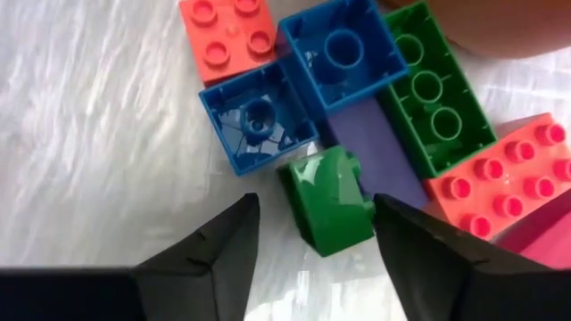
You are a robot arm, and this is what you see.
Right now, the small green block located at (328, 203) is 0.6 in from the gripper tips.
